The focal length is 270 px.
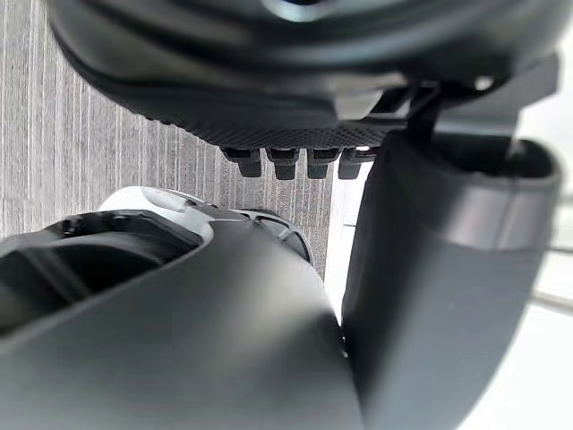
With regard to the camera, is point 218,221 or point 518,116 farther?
point 218,221

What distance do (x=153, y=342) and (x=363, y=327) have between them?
0.049 meters

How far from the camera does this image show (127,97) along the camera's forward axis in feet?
0.191

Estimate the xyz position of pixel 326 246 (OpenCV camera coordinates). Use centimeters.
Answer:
(6.9, 4.3, 65.5)

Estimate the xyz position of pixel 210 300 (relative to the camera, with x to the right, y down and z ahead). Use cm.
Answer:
(-2.4, 1.9, 7.2)

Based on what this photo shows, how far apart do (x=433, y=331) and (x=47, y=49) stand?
865 mm

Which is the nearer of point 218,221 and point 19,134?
point 218,221

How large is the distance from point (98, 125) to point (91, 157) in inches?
2.78

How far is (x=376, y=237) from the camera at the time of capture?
0.211 feet

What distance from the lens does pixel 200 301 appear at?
0.070 metres

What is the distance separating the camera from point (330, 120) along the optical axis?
0.209 ft

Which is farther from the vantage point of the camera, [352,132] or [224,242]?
[224,242]

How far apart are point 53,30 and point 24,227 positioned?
74.8 centimetres

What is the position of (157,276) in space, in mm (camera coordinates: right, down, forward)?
(-38, 12, 71)

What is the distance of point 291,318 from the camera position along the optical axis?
0.267 feet

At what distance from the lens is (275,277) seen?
0.310 feet

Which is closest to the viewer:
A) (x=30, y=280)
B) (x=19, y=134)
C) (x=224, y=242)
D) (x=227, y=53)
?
(x=227, y=53)

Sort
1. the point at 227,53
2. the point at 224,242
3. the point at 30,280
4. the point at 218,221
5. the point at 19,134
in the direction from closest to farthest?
the point at 227,53, the point at 30,280, the point at 224,242, the point at 218,221, the point at 19,134

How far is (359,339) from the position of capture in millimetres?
71

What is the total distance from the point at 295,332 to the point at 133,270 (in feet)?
0.178

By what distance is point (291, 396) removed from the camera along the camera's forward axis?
0.203ft

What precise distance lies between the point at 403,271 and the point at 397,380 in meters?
0.027

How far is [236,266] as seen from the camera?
3.53 inches
